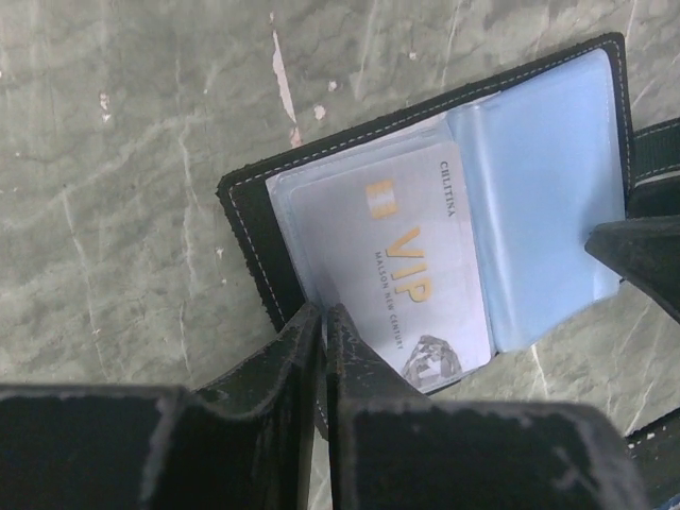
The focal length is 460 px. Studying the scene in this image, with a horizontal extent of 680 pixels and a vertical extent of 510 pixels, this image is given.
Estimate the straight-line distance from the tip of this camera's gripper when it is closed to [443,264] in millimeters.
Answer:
44

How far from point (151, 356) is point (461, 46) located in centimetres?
14.1

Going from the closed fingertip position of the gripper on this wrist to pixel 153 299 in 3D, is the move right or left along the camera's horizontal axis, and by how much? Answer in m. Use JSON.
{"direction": "left", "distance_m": 0.050}

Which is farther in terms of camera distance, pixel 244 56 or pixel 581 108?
pixel 581 108

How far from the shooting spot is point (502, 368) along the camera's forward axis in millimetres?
194

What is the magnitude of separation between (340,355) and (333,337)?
0.016 metres

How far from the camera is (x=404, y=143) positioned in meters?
0.143

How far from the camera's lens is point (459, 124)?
14.7 cm

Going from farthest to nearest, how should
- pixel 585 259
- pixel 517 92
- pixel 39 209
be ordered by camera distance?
pixel 585 259 > pixel 517 92 > pixel 39 209

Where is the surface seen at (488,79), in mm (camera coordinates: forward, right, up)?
(156, 51, 60)

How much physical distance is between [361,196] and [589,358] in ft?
0.487

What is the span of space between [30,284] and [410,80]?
0.127 m

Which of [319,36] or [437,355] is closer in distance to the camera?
[319,36]

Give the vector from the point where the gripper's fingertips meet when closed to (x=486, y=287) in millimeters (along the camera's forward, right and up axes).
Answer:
(18, 59, 7)

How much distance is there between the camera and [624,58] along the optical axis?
0.175 meters

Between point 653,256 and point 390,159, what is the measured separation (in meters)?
0.096

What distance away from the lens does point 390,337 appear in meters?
0.157

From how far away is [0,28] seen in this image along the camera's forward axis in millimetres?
108

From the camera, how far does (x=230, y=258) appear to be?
0.142 metres

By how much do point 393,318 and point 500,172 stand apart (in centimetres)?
6.1

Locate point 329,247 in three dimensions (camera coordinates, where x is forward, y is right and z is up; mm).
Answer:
(142, -3, 2)

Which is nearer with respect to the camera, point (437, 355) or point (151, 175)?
point (151, 175)

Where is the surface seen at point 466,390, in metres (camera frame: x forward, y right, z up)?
(0.191, 0.053, -0.057)

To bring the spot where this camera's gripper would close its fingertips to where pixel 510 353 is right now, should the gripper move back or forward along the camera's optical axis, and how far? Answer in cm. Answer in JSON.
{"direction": "forward", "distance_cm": 4.5}

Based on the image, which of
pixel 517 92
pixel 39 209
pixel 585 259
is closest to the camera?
pixel 39 209

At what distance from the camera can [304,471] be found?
0.105 meters

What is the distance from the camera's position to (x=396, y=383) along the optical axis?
8.4 cm
